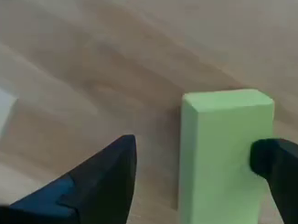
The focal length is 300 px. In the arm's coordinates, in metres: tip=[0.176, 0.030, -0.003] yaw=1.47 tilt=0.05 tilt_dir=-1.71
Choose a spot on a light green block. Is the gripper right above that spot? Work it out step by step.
Light green block: pixel (225, 169)
Where the gripper would land: (205, 146)
Gap right in the image ≈ 0.007 m
Gap up in the image ≈ -0.007 m
Image right, in the arm's axes = (cos(yaw), sin(yaw)) = (cos(1.47), sin(1.47)) = (0.101, 0.995)
Image up, in the arm's axes = (-sin(yaw), cos(yaw)) = (-0.995, 0.101)
Move = gap right × image right + gap up × image up = 0.007 × (0.101, 0.995) + (-0.007) × (-0.995, 0.101) = (0.008, 0.006) m
Target = tip + move = (0.176, 0.030) + (0.008, 0.006) = (0.184, 0.036) m
Length of the move = √(0.008² + 0.006²) = 0.010 m
Lined up (within 0.02 m)? 0.010 < 0.02, so yes
